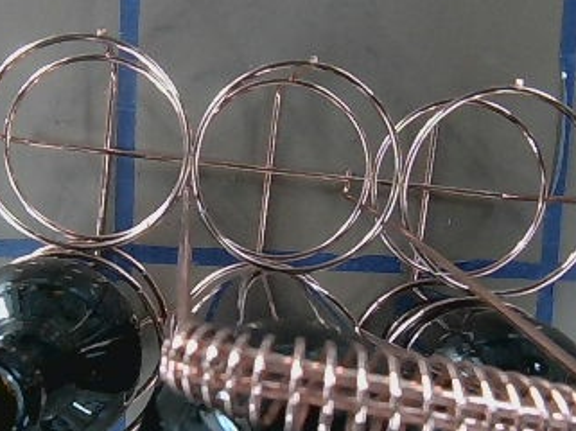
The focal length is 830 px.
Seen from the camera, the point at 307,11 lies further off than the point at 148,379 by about 11.6cm.
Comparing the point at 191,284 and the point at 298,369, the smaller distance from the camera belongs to the point at 298,369.
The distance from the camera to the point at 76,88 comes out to 44.4cm.
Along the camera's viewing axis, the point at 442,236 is 47.0cm out.
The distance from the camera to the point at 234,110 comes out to 45.3cm.
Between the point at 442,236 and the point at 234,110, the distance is 13.5cm.
